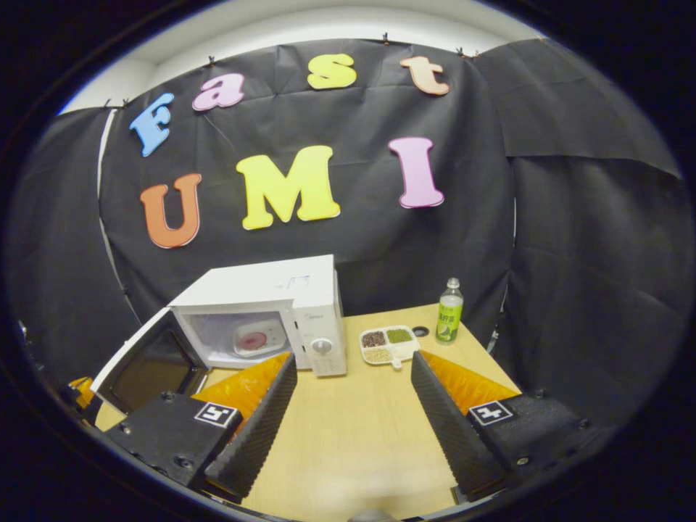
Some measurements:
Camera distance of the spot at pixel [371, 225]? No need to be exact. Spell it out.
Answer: Eighty-two centimetres
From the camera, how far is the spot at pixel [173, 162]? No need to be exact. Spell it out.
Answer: Sixty-six centimetres
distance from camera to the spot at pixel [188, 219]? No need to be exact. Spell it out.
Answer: Seventy-five centimetres
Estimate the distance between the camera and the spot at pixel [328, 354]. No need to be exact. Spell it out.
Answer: Forty-eight centimetres
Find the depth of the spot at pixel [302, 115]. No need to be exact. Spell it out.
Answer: Sixty-nine centimetres
